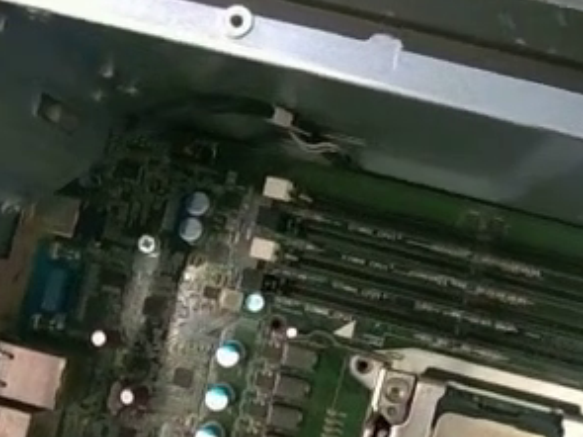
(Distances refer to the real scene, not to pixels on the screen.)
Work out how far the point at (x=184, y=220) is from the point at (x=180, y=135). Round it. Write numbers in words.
Three centimetres.

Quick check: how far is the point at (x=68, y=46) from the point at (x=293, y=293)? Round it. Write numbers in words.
Eleven centimetres.

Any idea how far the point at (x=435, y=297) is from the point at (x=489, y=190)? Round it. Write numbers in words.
Four centimetres.

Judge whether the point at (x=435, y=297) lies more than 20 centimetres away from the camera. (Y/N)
Y.

